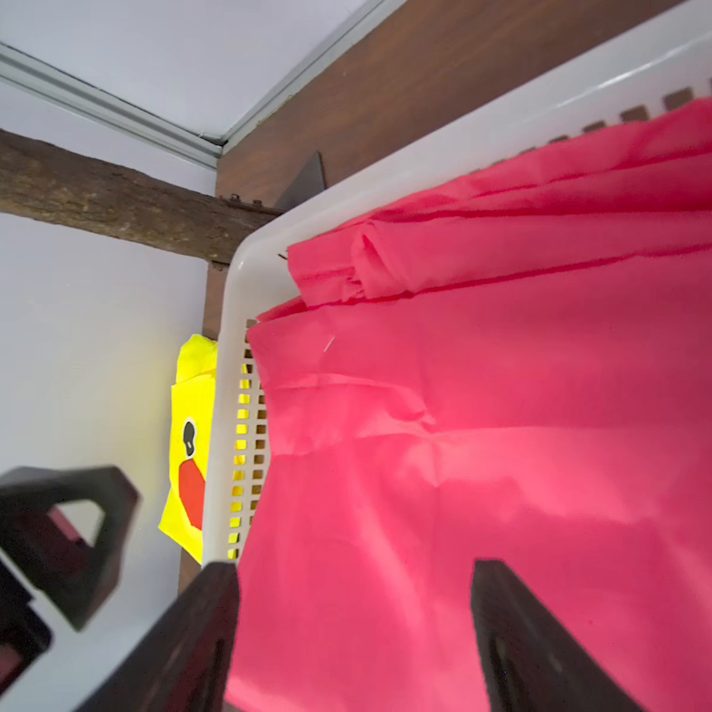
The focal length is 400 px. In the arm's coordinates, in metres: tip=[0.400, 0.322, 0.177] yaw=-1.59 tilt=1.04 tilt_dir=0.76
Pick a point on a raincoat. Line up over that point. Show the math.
Raincoat: pixel (581, 432)
Where the gripper would land: (512, 541)
Error right in the image ≈ 0.024 m
Error up in the image ≈ 0.036 m
Image right, in the arm's axes = (cos(yaw), sin(yaw)) = (cos(-1.59), sin(-1.59)) = (-0.019, -1.000)
Image up, in the arm's axes = (-sin(yaw), cos(yaw)) = (1.000, -0.019)
Move = error right × image right + error up × image up = 0.024 × (-0.019, -1.000) + 0.036 × (1.000, -0.019) = (0.036, -0.025) m
Target = tip + move = (0.400, 0.322) + (0.036, -0.025) = (0.436, 0.297) m
Distance to move = √(0.036² + (-0.025)²) = 0.044 m
Already lined up (within 0.02 m)? 0.044 ≥ 0.02, so no
